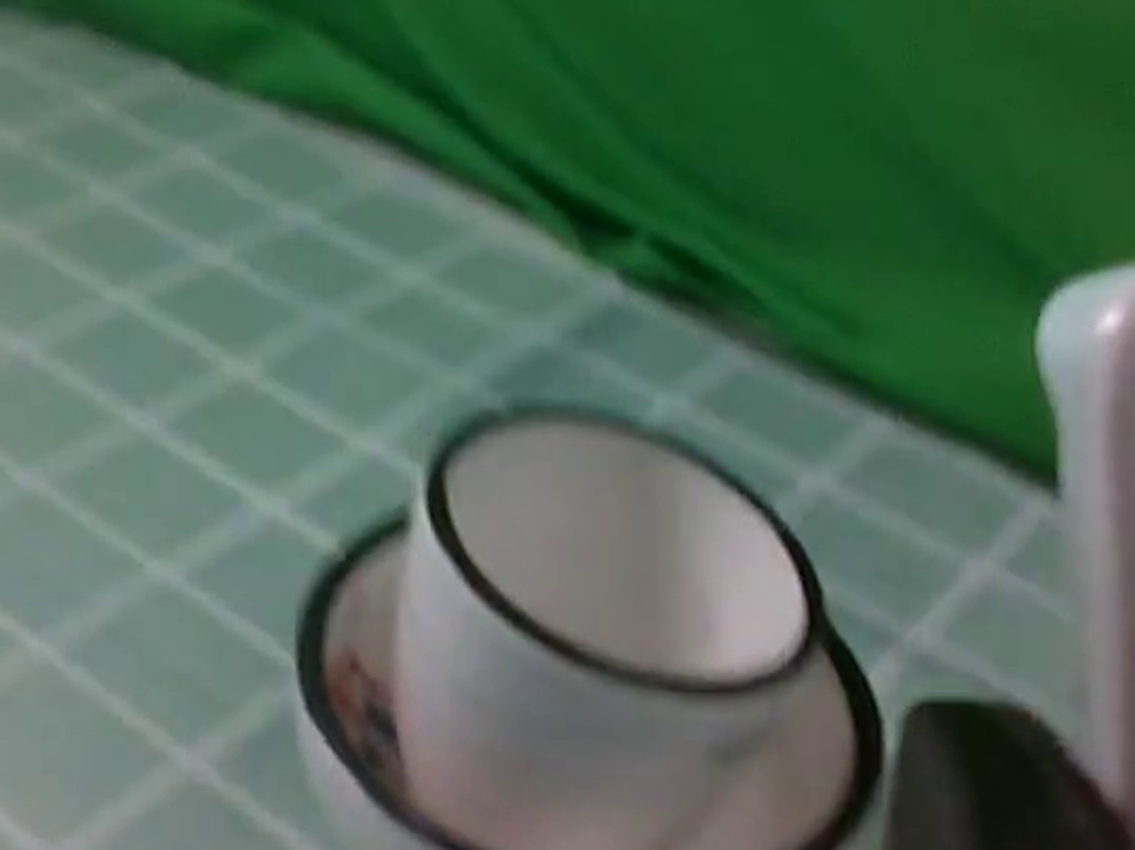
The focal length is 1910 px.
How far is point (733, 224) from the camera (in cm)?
59.8
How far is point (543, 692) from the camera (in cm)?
33.2
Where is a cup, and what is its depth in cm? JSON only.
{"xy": [608, 600], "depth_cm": 39.1}
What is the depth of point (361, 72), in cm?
65.9
